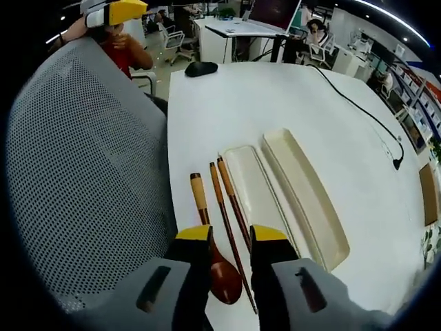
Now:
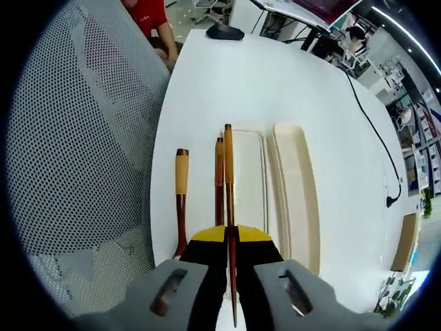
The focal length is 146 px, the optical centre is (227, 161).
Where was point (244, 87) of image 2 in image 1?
[231, 111]
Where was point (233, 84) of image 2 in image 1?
[220, 112]
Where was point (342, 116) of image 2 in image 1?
[323, 106]
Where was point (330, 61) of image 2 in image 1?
[302, 61]
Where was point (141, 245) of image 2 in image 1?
hidden
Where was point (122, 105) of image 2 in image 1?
[134, 148]
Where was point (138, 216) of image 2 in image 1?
[166, 240]
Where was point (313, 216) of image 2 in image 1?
[322, 197]
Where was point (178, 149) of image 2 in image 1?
[191, 174]
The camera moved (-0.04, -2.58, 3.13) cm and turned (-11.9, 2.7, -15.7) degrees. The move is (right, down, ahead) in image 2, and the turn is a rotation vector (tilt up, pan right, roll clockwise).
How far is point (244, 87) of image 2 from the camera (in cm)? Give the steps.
Same point in image 1: (231, 111)
Lens distortion: too large to triangulate
Estimated depth ~ 23.2 cm
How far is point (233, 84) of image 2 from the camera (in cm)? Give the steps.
Same point in image 1: (220, 112)
Lens distortion: too large to triangulate
Estimated depth ~ 23.0 cm
